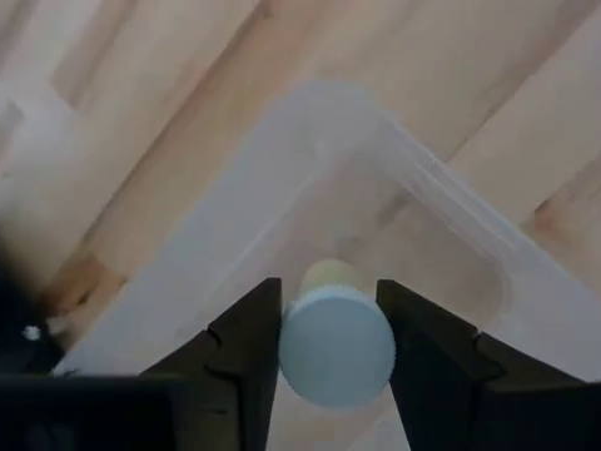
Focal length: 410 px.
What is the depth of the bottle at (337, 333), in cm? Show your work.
Physical span ≈ 2.4 cm
Edges: (281, 333), (392, 333)
Span in the image = 392 − 281 = 111 px
Distance from the camera = focal length × physical span ÷ span in the image = 410 × 2.4 ÷ 111 = 8.9 cm
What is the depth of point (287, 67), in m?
0.232
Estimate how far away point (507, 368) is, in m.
0.060
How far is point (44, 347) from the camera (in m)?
0.264
